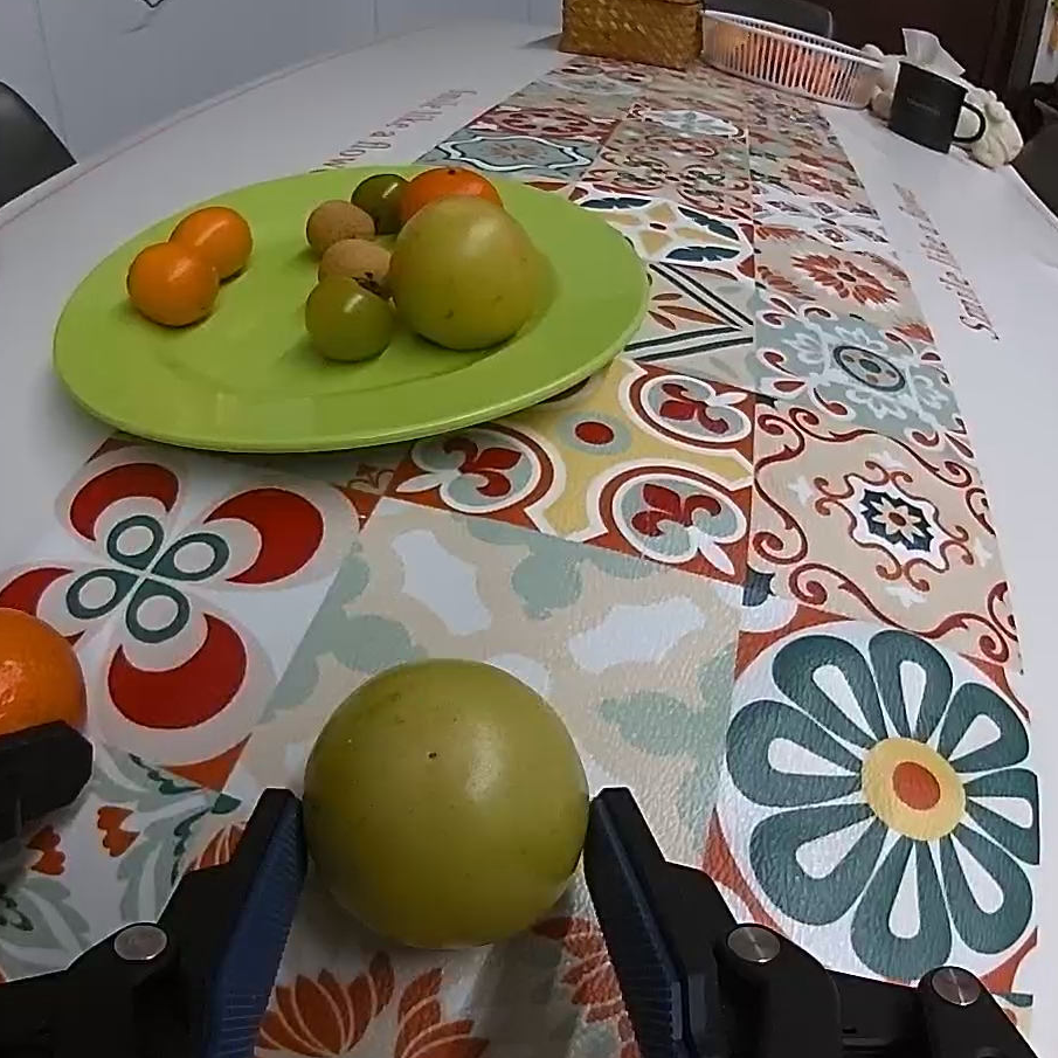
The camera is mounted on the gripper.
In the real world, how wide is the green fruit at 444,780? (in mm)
Approximately 45 millimeters
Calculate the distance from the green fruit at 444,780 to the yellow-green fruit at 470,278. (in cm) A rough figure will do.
Approximately 16 centimeters
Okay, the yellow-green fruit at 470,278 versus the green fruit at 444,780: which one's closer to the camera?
The green fruit
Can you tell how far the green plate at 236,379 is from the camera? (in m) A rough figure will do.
Approximately 0.22 meters
